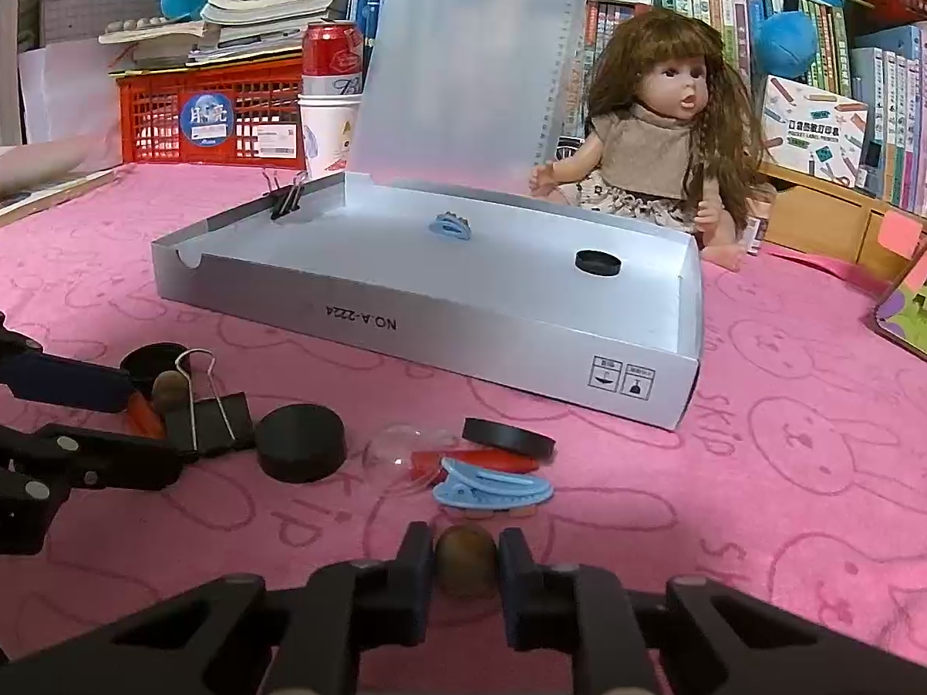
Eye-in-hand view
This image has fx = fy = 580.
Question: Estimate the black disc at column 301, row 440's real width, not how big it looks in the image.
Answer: 3.2 centimetres

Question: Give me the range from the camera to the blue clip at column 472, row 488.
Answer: 18.7 centimetres

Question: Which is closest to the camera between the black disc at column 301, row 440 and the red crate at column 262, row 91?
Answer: the black disc

